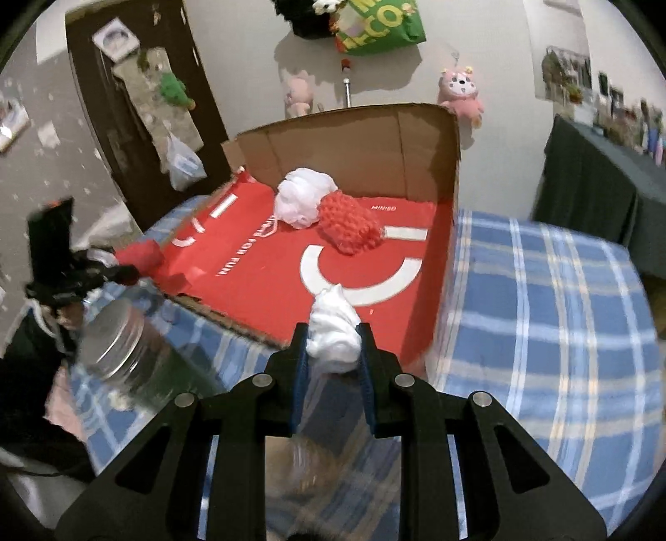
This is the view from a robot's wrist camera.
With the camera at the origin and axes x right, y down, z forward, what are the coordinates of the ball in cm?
(2.0, -4.3, 27.0)

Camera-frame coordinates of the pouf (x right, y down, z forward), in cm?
(-3.7, -8.7, 32.3)

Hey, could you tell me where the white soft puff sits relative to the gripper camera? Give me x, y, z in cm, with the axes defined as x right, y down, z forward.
(0.1, 2.7, 10.7)

